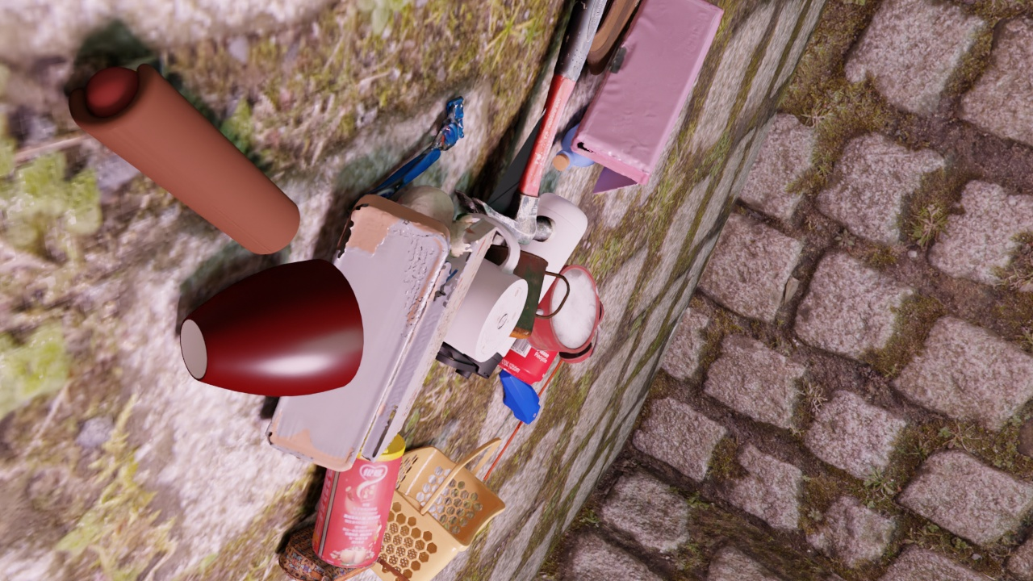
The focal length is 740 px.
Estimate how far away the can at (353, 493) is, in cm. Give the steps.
Edge pixels: (396, 434), (364, 566)
Physical size ≈ 12.9 cm
Size in the image = √((396 − 364)² + (566 − 434)²) = 136 px
Depth = focal length × physical size ÷ size in the image = 740 × 12.9 ÷ 136 = 70.2 cm
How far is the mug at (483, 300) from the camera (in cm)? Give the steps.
Edge pixels: (508, 227), (475, 361)
Physical size ≈ 12.4 cm
Size in the image = √((508 − 475)² + (361 − 227)²) = 138 px
Depth = focal length × physical size ÷ size in the image = 740 × 12.4 ÷ 138 = 66.5 cm
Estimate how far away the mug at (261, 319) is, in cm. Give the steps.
Edge pixels: (180, 332), (364, 332)
Physical size ≈ 11.6 cm
Size in the image = 364 − 180 = 184 px
Depth = focal length × physical size ÷ size in the image = 740 × 11.6 ÷ 184 = 46.7 cm
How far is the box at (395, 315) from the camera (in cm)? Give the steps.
Edge pixels: (425, 214), (325, 467)
Physical size ≈ 21.4 cm
Size in the image = √((425 − 325)² + (467 − 214)²) = 272 px
Depth = focal length × physical size ÷ size in the image = 740 × 21.4 ÷ 272 = 58.2 cm
